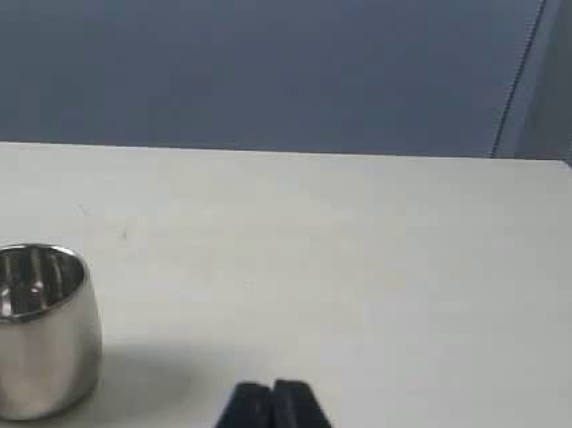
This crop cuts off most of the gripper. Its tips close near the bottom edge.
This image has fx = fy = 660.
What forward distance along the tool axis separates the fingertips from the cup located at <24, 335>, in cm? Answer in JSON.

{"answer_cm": 18.4}

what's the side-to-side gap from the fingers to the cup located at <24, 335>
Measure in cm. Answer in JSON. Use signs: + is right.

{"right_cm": -11.7}

